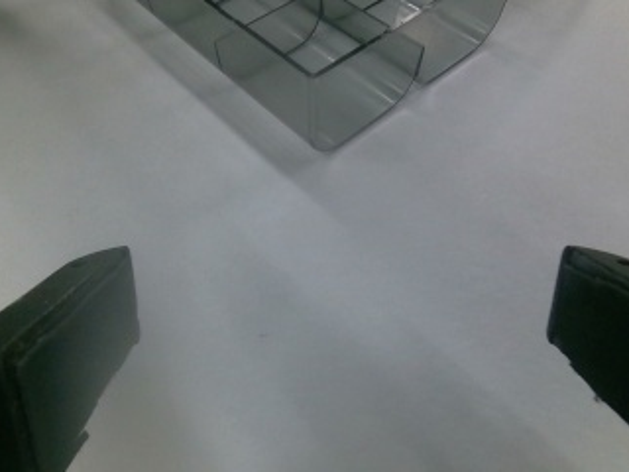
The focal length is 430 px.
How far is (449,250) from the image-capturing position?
15.5 centimetres

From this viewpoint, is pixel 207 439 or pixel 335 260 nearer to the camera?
pixel 207 439

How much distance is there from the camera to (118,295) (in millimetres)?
83

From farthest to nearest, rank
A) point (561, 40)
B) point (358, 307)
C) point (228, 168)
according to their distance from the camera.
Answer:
1. point (561, 40)
2. point (228, 168)
3. point (358, 307)

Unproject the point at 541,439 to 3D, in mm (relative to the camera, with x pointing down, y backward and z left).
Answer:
(59, -124, -65)

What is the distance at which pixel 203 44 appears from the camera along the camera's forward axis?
20.4cm

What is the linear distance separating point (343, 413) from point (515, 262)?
3.17 inches

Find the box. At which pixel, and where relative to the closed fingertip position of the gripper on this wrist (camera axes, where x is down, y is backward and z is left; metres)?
(331, 93), offset (-0.056, -0.037, 0.000)

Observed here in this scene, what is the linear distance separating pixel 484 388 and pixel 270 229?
0.089m

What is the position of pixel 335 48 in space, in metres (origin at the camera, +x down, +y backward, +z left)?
(-0.092, -0.209, -0.010)

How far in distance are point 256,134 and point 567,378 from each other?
0.472 ft

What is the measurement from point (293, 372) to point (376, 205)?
0.228 feet

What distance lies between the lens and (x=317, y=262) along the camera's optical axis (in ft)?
0.500

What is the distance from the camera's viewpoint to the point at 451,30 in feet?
0.707

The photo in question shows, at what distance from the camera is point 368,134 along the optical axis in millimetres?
183

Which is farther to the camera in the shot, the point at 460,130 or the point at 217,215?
the point at 460,130

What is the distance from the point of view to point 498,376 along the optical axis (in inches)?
5.22

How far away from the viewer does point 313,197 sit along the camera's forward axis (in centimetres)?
16.7
